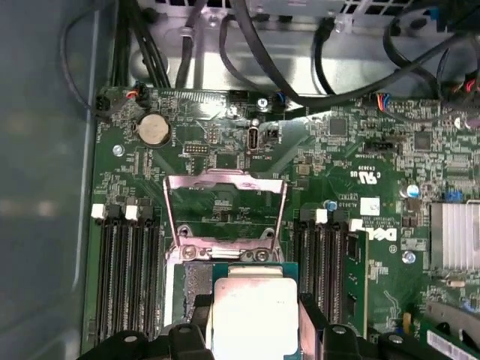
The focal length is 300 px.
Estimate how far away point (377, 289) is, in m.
0.194
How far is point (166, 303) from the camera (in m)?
0.190
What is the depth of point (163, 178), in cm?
19.7
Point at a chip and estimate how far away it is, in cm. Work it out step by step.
Pixel: (422, 139)
Endpoints: (423, 131), (423, 150)
Size in the image = 150 − 131 = 19 px
Physical size ≈ 1.3 cm
Depth = focal length × physical size ÷ size in the image = 300 × 1.3 ÷ 19 = 20.5 cm
